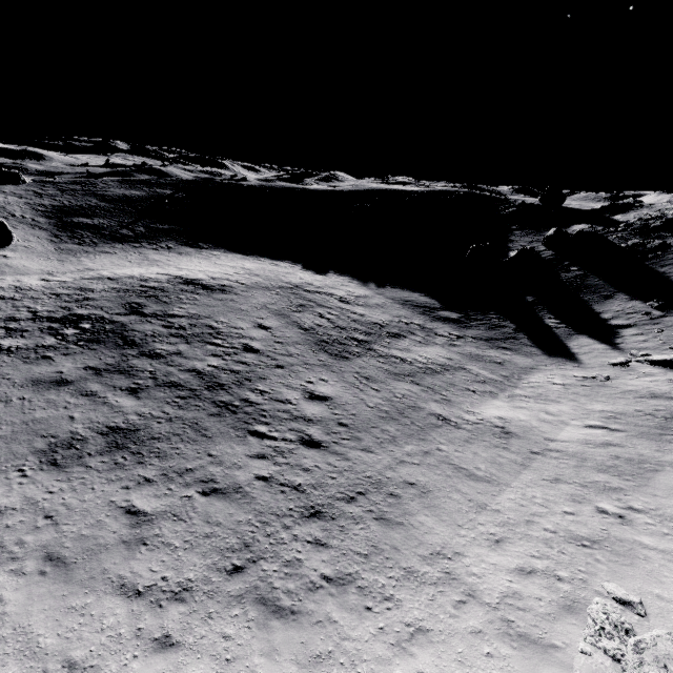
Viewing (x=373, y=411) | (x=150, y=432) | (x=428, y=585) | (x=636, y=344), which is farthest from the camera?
(x=636, y=344)

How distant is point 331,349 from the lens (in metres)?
21.0

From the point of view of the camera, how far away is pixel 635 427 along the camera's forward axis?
1525cm

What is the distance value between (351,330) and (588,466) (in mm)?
14814

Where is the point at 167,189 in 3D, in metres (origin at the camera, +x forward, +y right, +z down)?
(58.06, -29.12, -25.31)

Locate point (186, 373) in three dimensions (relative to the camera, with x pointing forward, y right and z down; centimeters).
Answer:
(1700, -757, 189)

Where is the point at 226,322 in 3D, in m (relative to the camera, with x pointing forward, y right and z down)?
(22.34, -7.30, -0.94)

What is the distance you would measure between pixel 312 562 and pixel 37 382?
48.3 ft

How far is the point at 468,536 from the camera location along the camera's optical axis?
34.7 feet

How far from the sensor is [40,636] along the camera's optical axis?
730 centimetres

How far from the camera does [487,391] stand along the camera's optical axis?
750 inches

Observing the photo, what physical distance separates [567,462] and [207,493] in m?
13.9

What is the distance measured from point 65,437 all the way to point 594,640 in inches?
671

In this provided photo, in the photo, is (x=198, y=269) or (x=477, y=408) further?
(x=198, y=269)

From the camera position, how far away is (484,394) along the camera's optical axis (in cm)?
1873

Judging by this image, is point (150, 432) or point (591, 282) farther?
point (591, 282)

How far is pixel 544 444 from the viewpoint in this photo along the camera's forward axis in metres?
14.9

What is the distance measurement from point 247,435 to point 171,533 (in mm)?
4474

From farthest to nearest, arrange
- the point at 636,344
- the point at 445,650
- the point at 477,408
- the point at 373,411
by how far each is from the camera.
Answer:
the point at 636,344
the point at 477,408
the point at 373,411
the point at 445,650

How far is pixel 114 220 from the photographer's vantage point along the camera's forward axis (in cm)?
4378

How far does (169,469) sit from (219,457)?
5.45 ft

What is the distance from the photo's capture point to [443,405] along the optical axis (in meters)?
17.4

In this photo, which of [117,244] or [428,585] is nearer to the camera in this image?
[428,585]
